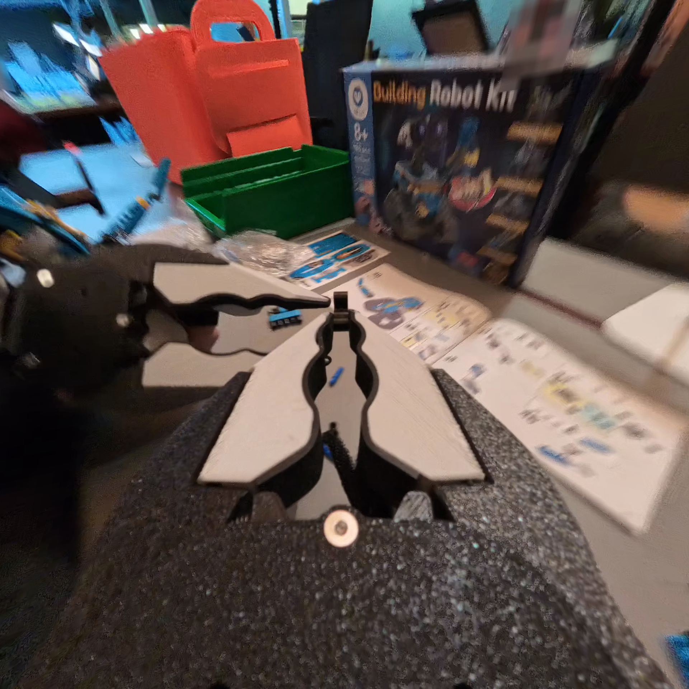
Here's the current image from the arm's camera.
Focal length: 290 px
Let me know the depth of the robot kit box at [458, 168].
14.0 inches
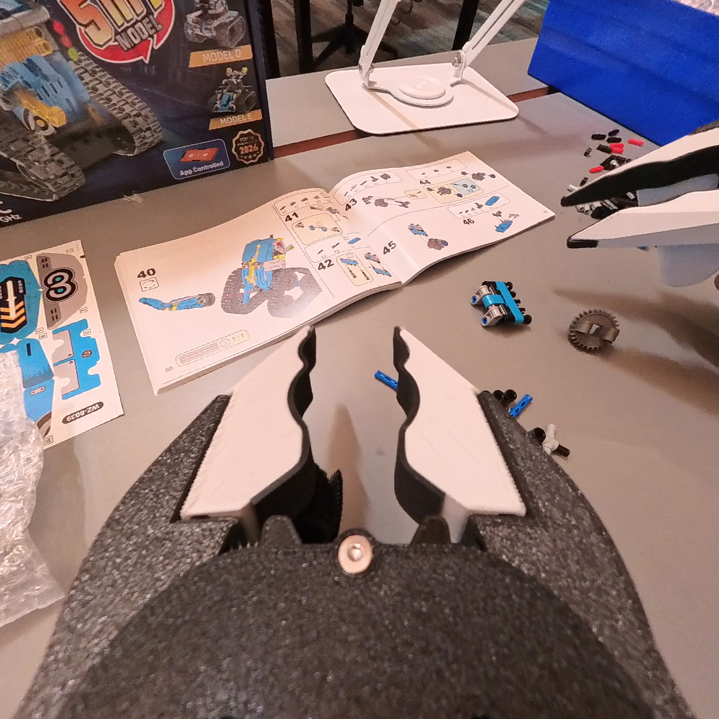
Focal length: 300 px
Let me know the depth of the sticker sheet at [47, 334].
7.9 inches
